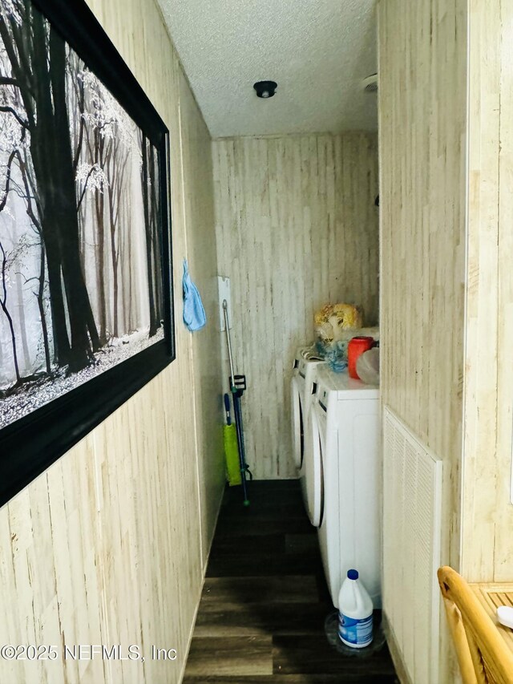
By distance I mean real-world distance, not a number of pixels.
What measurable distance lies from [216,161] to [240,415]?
6.34 ft

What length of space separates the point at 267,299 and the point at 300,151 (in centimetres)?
112

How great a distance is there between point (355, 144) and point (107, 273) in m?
2.72

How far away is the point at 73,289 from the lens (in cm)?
84

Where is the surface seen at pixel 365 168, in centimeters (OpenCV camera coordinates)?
(81, -129, 317)

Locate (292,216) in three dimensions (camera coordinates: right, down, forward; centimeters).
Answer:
(27, -95, 323)

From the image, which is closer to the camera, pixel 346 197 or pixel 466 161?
pixel 466 161

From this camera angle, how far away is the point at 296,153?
3182 millimetres

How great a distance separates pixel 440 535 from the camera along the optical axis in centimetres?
121

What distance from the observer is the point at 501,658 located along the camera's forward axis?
60cm

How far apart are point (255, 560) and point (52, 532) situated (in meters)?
1.92

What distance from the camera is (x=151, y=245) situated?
4.69ft

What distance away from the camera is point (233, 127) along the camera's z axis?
2.99 meters

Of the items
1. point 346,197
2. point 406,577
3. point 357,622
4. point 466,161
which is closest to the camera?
point 466,161

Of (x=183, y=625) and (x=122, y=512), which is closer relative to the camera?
(x=122, y=512)

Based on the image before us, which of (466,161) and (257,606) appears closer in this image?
(466,161)

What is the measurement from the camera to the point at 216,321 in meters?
3.03

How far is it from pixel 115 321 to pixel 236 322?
2.26 meters

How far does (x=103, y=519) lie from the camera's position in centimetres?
99

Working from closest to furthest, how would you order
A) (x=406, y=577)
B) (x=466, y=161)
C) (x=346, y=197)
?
(x=466, y=161)
(x=406, y=577)
(x=346, y=197)

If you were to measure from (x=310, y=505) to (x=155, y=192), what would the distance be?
173 cm

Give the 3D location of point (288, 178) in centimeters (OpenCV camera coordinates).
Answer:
(24, -123, 320)

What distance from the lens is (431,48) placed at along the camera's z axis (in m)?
1.21
